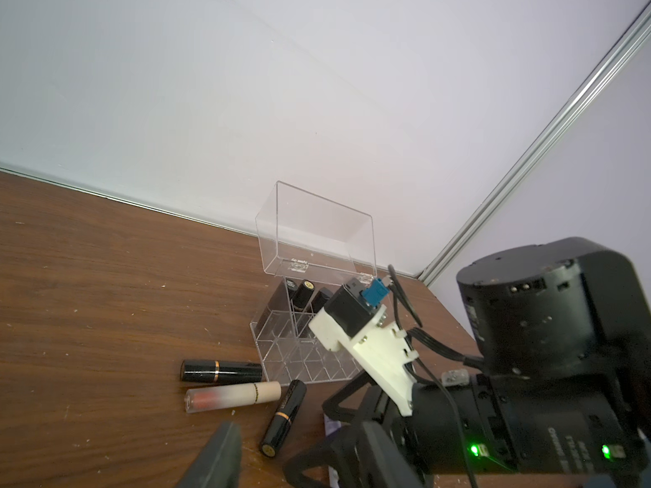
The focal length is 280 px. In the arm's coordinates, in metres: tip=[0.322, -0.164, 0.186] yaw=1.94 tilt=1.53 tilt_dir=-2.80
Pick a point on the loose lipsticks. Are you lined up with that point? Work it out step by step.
Loose lipsticks: at (233, 397)
Going straight down, the gripper lands: below the image
Error right in the image ≈ 0.012 m
Error up in the image ≈ 0.119 m
Image right, in the arm's axes = (cos(yaw), sin(yaw)) = (cos(1.94), sin(1.94)) = (-0.361, 0.933)
Image up, in the arm's axes = (-sin(yaw), cos(yaw)) = (-0.933, -0.361)
Move = error right × image right + error up × image up = 0.012 × (-0.361, 0.933) + 0.119 × (-0.933, -0.361) = (-0.115, -0.032) m
Target = tip + move = (0.322, -0.164) + (-0.115, -0.032) = (0.207, -0.196) m
Length of the move = √((-0.115)² + (-0.032)²) = 0.119 m
Lined up (within 0.02 m)? 0.119 ≥ 0.02, so no
